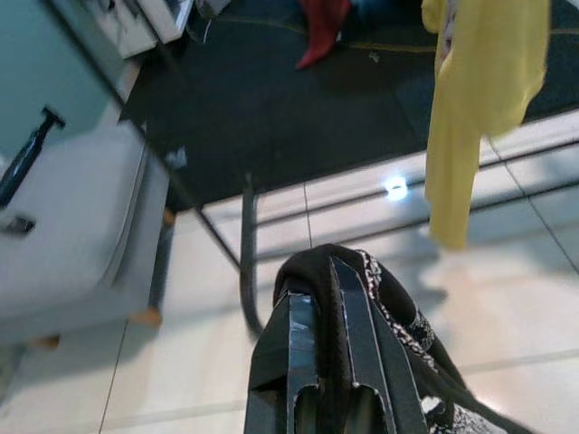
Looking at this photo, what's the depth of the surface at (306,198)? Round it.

It's roughly 40 in from the lens.

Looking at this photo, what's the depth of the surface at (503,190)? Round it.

It's roughly 34 in from the lens.

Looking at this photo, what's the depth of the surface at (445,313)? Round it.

It's roughly 29 in from the lens.

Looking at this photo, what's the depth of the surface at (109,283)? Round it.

It's roughly 28 in from the lens.

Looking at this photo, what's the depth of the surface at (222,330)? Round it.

It's roughly 33 in from the lens.

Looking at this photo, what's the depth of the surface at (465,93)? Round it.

It's roughly 18 in from the lens.

